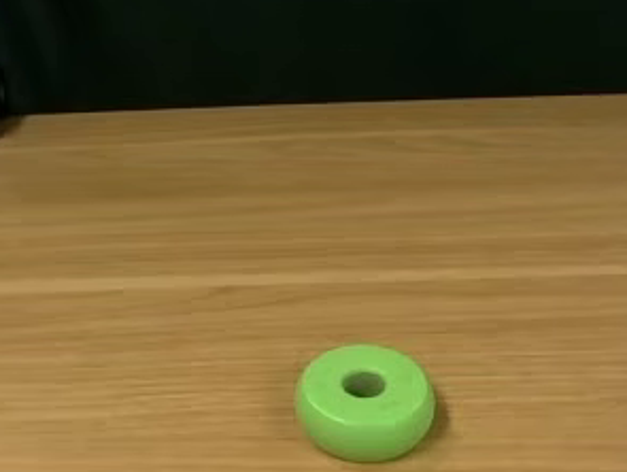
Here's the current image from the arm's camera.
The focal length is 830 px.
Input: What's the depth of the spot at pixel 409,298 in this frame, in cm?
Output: 40 cm.
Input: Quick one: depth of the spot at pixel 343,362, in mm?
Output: 327 mm.
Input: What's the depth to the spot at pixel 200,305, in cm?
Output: 40 cm.
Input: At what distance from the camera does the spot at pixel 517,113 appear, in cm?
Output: 59 cm.
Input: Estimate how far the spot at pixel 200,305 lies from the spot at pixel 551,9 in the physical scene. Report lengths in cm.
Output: 40 cm.
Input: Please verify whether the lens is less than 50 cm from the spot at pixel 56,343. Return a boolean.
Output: True
